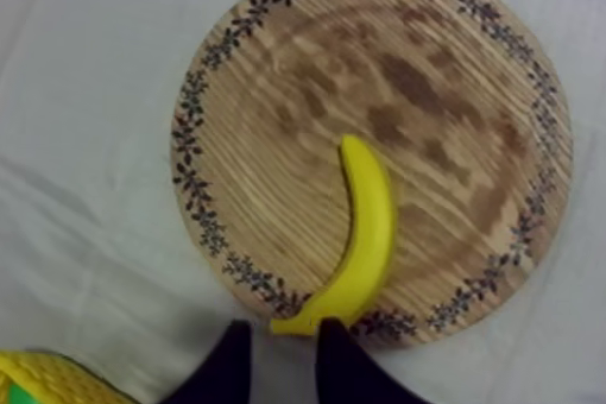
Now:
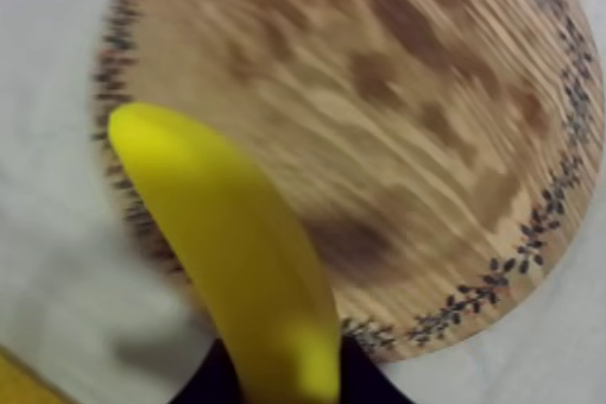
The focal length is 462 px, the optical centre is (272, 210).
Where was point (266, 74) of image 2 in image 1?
[305, 128]
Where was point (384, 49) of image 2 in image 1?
[393, 102]
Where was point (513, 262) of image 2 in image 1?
[507, 256]
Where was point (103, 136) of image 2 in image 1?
[183, 179]
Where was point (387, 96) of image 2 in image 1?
[397, 137]
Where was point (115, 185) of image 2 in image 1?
[193, 217]
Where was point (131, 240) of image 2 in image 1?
[204, 260]
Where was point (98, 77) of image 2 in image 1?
[178, 134]
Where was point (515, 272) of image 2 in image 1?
[509, 265]
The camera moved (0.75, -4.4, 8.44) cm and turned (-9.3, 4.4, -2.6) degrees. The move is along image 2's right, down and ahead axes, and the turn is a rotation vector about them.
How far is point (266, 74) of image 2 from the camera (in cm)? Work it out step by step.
Match in image 1: (305, 128)
Lens distortion: small
With the camera's turn undone = (305, 128) rotated by (9.3, -4.4, 2.6) degrees = (276, 49)
Parallax in y = 49 - 74 = -25 px
Pixels from centre = 49 - 210 = -161 px
Depth = (focal length · move down - pixels from centre · move ahead) / parallax = (462 · (-4.4) - (-161) · 8.44) / (-25) = (-2032.8 - (-1358.84)) / (-25) = -673.96 / (-25) = 27.0 cm
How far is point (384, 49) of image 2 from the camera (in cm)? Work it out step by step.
Match in image 1: (393, 102)
Lens distortion: too large to triangulate
Depth by eye ≈ 26.6 cm
